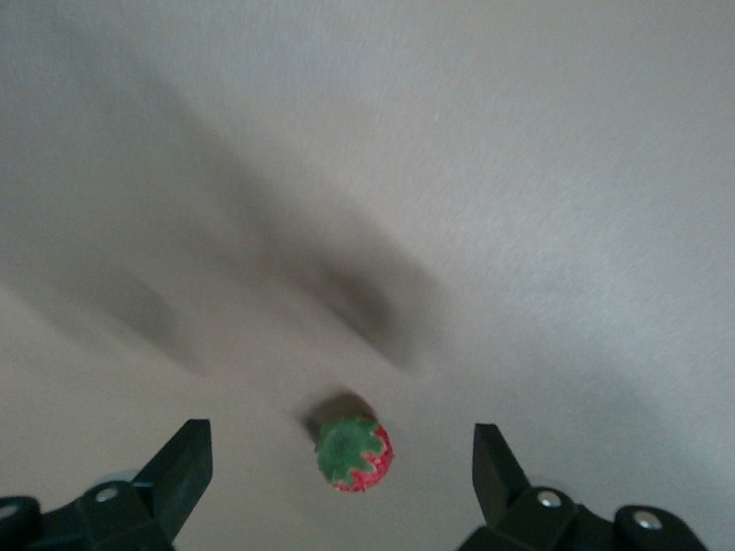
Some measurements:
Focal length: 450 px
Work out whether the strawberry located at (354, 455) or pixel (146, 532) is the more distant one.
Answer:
The strawberry located at (354, 455).
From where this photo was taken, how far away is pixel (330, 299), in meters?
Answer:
0.179 meters.
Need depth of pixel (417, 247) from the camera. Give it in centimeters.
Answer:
17.3 centimeters.
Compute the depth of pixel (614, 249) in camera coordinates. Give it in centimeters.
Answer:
17.4 centimeters.
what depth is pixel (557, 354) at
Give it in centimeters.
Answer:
18.7 centimeters.
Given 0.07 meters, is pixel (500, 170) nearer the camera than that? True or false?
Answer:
False.
